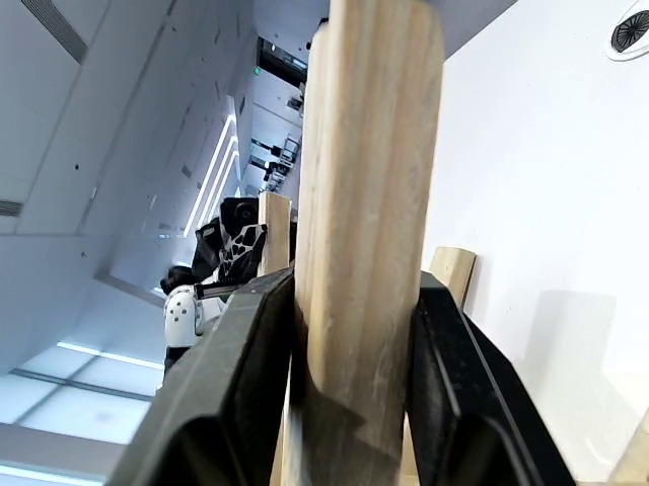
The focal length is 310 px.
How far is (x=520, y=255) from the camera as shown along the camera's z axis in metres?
0.231

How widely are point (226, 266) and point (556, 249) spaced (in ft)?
0.851

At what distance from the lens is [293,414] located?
2.94 inches

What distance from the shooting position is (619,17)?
0.213m

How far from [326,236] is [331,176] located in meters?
0.012

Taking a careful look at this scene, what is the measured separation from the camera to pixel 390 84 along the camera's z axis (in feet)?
0.209

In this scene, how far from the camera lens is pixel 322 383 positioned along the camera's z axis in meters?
0.066

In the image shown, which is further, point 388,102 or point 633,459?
point 633,459

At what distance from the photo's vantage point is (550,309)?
197 mm

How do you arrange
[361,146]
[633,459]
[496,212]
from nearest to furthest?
[361,146], [633,459], [496,212]

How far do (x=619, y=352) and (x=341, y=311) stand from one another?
175 mm

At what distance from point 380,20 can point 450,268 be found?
0.747ft

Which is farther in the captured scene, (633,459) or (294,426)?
(633,459)

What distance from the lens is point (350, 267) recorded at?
0.064 m

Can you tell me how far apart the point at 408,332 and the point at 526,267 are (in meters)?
0.197

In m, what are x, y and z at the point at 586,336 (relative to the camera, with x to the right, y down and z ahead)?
(0.140, 0.044, 0.173)

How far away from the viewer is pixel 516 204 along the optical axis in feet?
0.818

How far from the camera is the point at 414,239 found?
67mm

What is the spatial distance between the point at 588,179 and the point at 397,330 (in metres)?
0.215

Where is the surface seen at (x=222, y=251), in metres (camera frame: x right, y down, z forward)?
(-0.111, -0.007, 0.298)

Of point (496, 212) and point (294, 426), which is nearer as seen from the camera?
point (294, 426)

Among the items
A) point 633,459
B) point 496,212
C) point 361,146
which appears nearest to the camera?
point 361,146

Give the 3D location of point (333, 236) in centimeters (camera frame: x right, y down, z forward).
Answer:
(-0.1, -0.5, 6.4)
